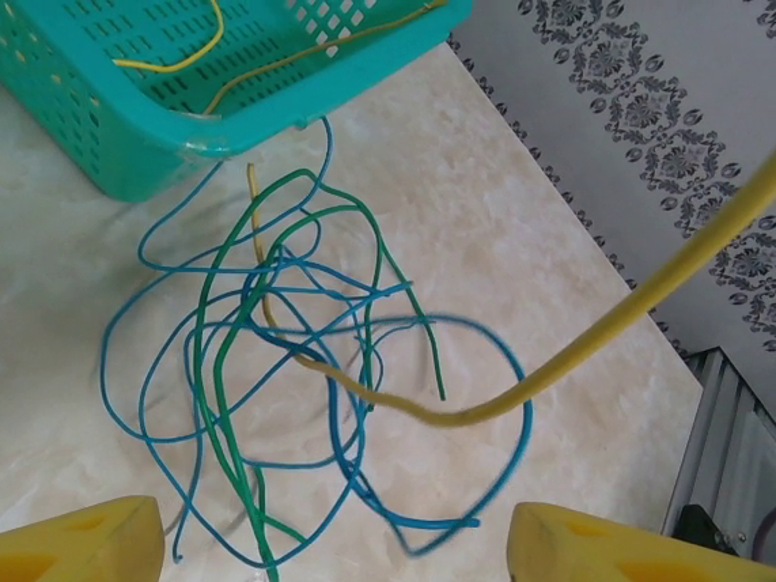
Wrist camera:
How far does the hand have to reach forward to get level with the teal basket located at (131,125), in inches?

4.2in

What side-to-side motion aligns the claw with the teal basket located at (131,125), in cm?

6.4cm left

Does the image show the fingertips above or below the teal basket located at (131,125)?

below

